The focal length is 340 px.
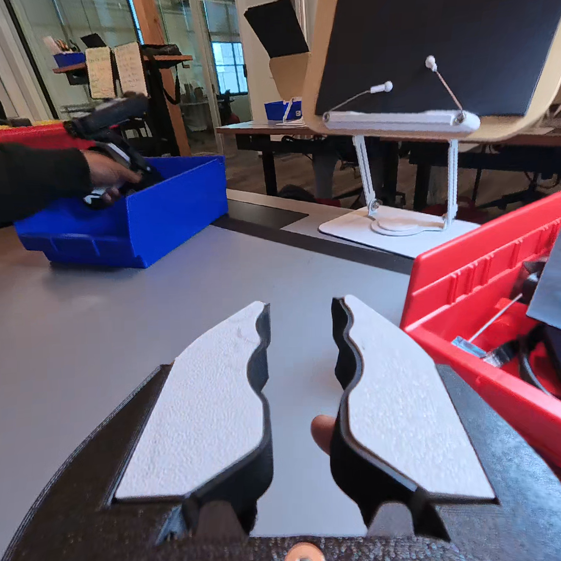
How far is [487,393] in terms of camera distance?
190 millimetres

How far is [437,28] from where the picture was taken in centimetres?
42.2

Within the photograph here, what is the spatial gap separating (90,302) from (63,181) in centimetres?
18.6

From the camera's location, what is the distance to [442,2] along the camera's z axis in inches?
16.53

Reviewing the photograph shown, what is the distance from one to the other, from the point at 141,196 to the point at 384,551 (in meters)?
0.507

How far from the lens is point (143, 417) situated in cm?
7.7

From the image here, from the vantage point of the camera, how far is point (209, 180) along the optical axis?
25.61 inches

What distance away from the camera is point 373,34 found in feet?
1.576

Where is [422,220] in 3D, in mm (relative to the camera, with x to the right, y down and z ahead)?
(239, -93, 568)

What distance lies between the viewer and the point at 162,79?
11.527 feet

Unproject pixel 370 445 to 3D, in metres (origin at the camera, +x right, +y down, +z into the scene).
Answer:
(0.019, 0.035, 0.066)

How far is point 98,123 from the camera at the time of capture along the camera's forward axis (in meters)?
0.564

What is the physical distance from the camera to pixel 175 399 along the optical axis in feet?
0.267

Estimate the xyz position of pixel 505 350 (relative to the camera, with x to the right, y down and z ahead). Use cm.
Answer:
(15.3, 4.9, 21.4)
